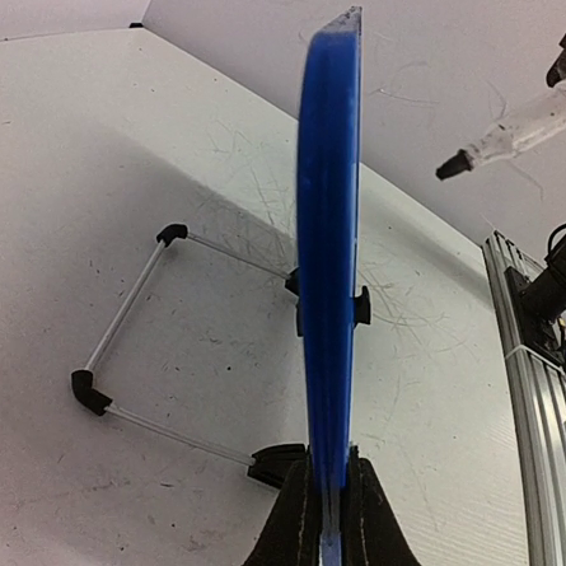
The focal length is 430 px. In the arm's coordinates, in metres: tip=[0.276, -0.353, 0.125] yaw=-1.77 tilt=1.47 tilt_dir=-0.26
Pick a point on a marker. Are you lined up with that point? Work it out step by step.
Marker: at (537, 116)
Where the gripper would land if lowered straight down: below the picture
Error right in the picture ≈ -0.005 m
Error up in the picture ≈ 0.028 m
Picture right, in the arm's axes = (cos(yaw), sin(yaw)) = (cos(-1.77), sin(-1.77)) = (-0.198, -0.980)
Picture up, in the arm's axes = (-sin(yaw), cos(yaw)) = (0.980, -0.198)
Move = error right × picture right + error up × picture up = -0.005 × (-0.198, -0.980) + 0.028 × (0.980, -0.198) = (0.028, -0.001) m
New position = tip + move = (0.276, -0.353) + (0.028, -0.001) = (0.304, -0.354) m
Distance to move = √(0.028² + (-0.001)²) = 0.028 m
Lined up (within 0.02 m)? 0.028 ≥ 0.02, so no
